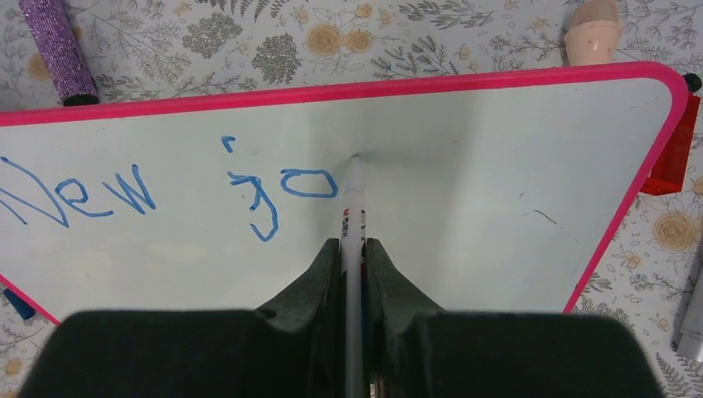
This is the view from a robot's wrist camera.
Prompt: Using depth, how far is the purple glitter pen seen at [54, 46] from the white marker seen at [355, 215] (centimeters)? Return JSON.
Response: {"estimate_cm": 47.7}

Prompt: Judge whether the purple glitter pen seen at [54, 46] lies more than 70 cm away from the camera. Return JSON.
Response: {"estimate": false}

Prompt: Work out how far the white marker seen at [355, 215] is from the camera's viewpoint. Give it in centimeters. Return JSON.
Response: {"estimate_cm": 13.9}

Prompt: I'd like the distance from the camera to the spot at pixel [275, 112]. Give it in centimeters. Return JSON.
Response: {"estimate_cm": 16.6}

Prompt: Which has the larger distance to the camera, the spot at pixel [641, 39] or the spot at pixel [5, 170]? Return JSON.
Response: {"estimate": "spot at pixel [641, 39]"}

